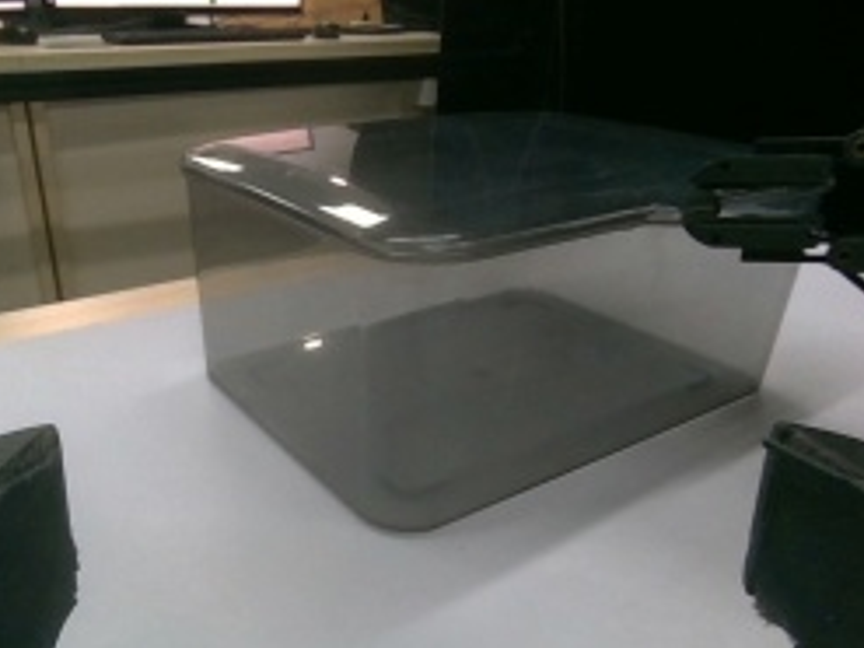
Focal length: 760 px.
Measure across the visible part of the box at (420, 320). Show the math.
Real size ≈ 24.9 cm
Opposite edges: (208, 347), (792, 275)
Size in the image = √((792 − 208)² + (347 − 275)²) = 588 px
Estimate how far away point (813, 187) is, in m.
0.243
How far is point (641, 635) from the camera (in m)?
0.217
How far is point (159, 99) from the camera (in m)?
1.470
